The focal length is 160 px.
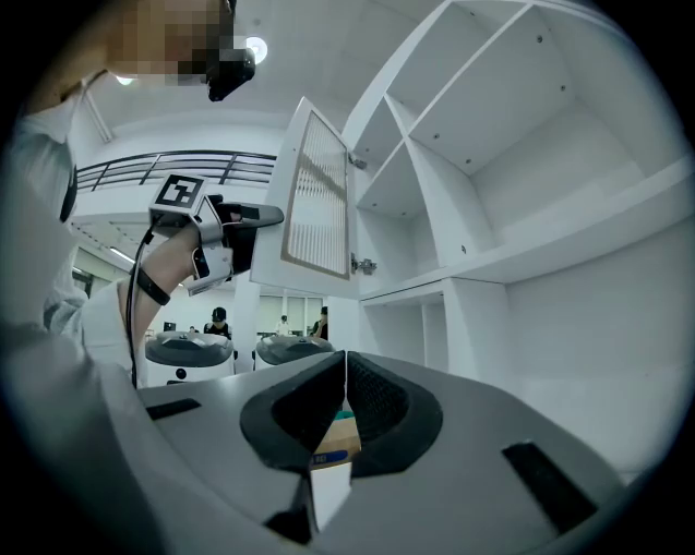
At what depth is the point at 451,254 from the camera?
0.705 feet

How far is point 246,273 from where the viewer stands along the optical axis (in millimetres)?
1542

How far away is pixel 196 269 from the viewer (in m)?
0.159

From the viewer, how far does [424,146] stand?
0.956 feet

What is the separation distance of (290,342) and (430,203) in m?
0.952

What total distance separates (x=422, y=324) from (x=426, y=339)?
0.051 metres

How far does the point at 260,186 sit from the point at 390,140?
2225 mm

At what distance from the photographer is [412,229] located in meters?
0.584

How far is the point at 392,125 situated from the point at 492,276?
635mm

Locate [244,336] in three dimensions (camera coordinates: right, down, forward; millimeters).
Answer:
(-1001, 579, 1417)

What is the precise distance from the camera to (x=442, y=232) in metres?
0.220

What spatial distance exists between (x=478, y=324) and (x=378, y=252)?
35.7 centimetres

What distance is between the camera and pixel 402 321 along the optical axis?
0.469 meters

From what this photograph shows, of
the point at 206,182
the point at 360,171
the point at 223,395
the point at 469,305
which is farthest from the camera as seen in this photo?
the point at 206,182

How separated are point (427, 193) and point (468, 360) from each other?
26.3 centimetres

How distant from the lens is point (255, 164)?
206.6 cm

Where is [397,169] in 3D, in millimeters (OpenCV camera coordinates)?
(132, -283, 376)

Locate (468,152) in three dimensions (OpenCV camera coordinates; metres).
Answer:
(0.295, -0.305, 0.286)

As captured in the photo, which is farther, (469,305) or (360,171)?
(360,171)

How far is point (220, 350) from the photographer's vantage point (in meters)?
0.726

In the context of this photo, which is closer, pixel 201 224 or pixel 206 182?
pixel 201 224

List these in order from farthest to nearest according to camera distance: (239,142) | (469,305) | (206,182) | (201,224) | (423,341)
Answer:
(239,142) > (206,182) > (423,341) > (469,305) > (201,224)

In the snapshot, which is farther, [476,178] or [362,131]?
[362,131]
